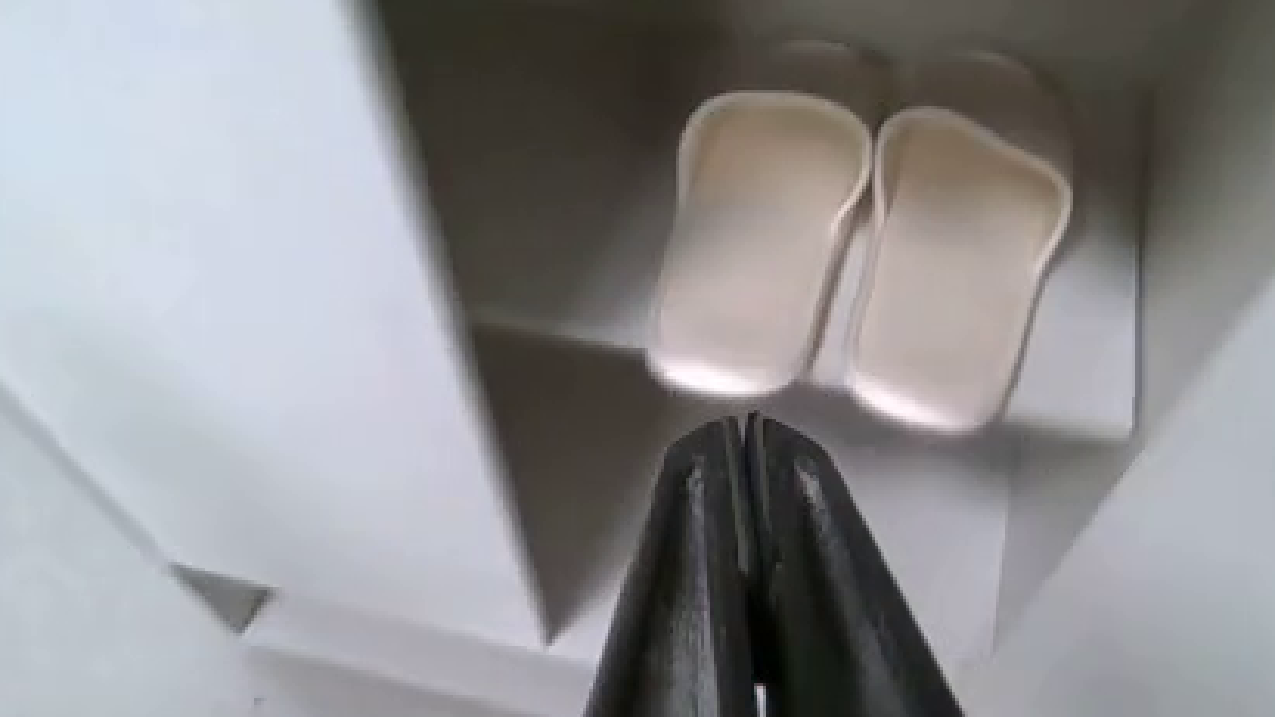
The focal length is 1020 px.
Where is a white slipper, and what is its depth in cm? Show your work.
Position in the image: (975, 193)
Edges: (875, 231), (1053, 254)
Apparent size = sqrt((1053 - 875)^2 + (254 - 231)^2) = 179 px
Physical size ≈ 8.6 cm
Distance from the camera = focal length * physical size / apparent size = 1020 * 8.6 / 179 = 49.0 cm
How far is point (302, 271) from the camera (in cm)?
39.4
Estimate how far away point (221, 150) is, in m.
0.347
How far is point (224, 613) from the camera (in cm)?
77.9
